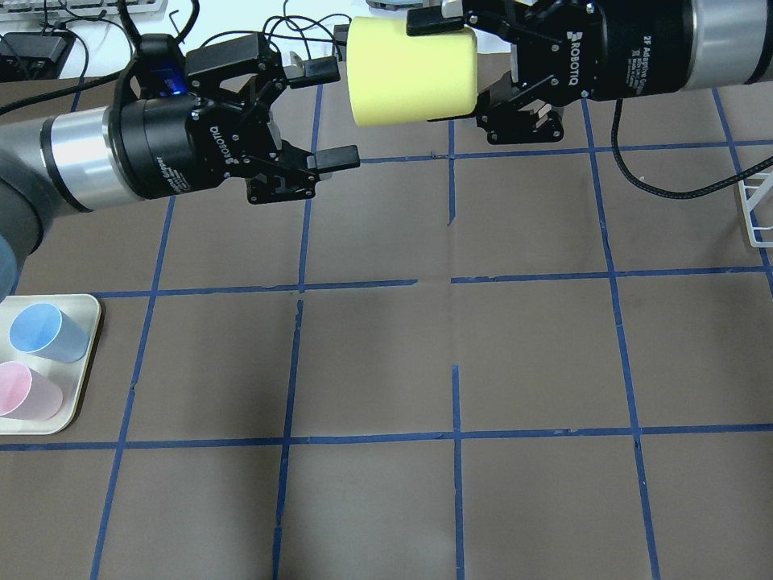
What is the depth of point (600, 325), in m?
0.840
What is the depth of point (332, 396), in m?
0.818
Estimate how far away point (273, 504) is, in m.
0.761
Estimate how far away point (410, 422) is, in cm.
79.7
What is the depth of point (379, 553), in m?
0.730
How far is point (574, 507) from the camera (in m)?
0.740
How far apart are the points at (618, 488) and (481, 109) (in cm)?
55.4
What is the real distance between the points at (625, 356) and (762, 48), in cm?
53.5
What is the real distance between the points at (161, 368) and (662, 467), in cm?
73.6
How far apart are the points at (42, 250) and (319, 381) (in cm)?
54.5
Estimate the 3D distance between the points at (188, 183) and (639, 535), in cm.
66.5
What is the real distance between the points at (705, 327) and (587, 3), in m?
0.609
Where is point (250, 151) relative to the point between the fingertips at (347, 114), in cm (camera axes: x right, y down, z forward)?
-7.7, 3.0, -0.4
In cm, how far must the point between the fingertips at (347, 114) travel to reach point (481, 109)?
11.3
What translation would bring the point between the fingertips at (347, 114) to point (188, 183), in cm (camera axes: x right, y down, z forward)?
-11.9, 6.0, -2.3
